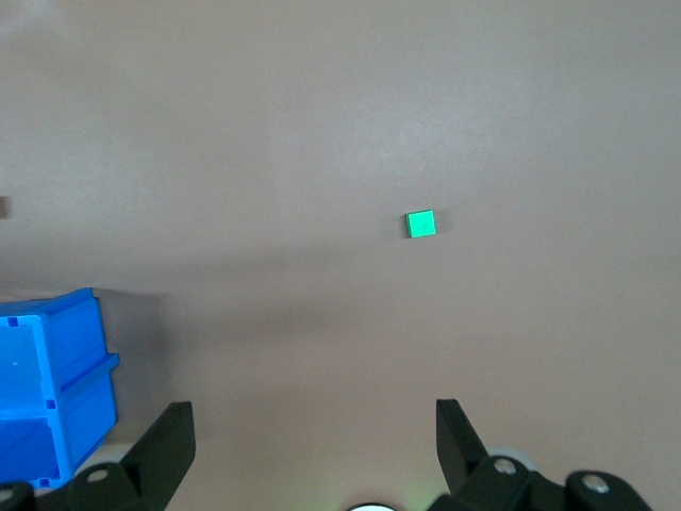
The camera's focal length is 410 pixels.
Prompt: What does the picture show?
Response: A robot gripper is over a plain greyish surface with a small green cube on it and a blue plastic bin at the left.

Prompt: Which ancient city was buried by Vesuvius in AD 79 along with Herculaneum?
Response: Pompeii

Prompt: Please report the distance between the lens and point (498, 148). Answer in mm.
Response: 615mm.

Prompt: Looking at this photo, what's the depth of the green cube at pixel (422, 224)? Answer in mm.
Response: 605mm.

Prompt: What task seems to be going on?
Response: The gripper seems to be about to pick up the green cube, perhaps to put it in the blue bin.

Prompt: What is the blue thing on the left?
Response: A plastic bin

Prompt: What's the camera's distance to point (566, 142)? Answer in mm.
Response: 611mm.

